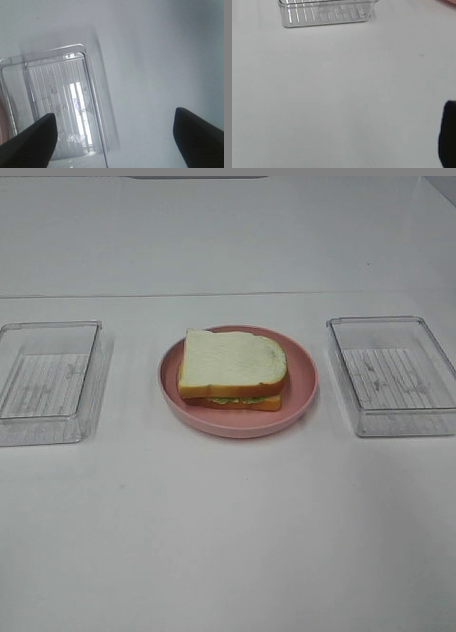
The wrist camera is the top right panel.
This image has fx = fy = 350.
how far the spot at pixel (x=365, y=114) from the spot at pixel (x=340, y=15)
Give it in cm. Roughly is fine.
14 cm.
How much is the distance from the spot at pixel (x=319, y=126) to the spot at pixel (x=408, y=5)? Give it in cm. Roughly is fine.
24 cm.
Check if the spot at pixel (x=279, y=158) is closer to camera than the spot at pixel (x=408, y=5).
Yes.
